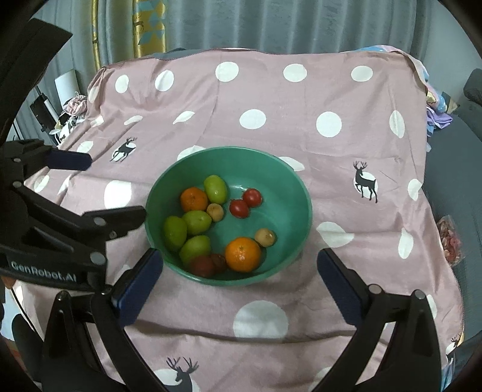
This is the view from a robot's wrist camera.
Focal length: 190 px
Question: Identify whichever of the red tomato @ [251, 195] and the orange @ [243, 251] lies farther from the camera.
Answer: the red tomato

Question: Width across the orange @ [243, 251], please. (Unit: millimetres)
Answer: approx. 43 millimetres

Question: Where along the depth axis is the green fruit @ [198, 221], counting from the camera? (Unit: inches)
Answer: approx. 9.6 inches

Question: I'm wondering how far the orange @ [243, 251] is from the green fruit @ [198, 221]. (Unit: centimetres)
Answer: approx. 7.6 centimetres

